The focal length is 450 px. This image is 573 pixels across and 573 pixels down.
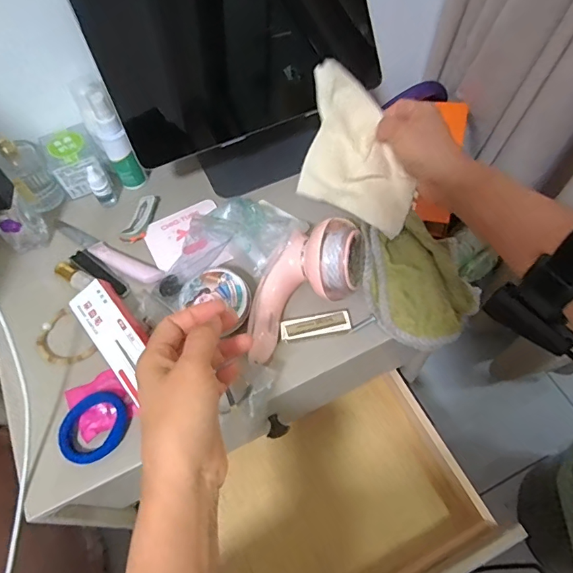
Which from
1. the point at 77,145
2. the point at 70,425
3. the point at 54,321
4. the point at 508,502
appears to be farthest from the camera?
the point at 508,502

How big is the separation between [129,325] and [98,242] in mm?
140

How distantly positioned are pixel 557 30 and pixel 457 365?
1.830 feet

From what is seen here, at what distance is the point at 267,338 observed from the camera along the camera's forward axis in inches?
16.26

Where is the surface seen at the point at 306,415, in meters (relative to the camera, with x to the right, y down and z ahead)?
(0.030, 0.193, 0.673)

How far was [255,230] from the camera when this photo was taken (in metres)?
0.45

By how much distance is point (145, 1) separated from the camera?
238.3 cm

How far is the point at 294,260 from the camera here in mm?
433

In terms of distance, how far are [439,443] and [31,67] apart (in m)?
0.66

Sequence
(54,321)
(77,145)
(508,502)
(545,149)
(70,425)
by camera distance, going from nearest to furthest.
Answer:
(70,425) < (54,321) < (77,145) < (545,149) < (508,502)

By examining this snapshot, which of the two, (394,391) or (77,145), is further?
(394,391)

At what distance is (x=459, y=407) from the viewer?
0.87 m

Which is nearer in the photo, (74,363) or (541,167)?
(74,363)

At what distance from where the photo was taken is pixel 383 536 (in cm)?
59.7

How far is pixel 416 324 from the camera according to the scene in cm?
42.4

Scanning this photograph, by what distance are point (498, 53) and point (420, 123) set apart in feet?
0.99

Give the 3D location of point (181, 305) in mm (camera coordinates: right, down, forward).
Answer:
(-102, 18, 432)

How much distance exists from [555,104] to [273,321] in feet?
1.52

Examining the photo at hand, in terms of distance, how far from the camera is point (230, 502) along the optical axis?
2.019 feet

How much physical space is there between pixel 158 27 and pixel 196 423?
280.5 cm

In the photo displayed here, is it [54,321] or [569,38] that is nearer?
[54,321]

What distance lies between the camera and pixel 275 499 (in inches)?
24.50

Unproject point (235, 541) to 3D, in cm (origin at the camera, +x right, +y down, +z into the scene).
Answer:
(-6.7, 33.5, 58.9)
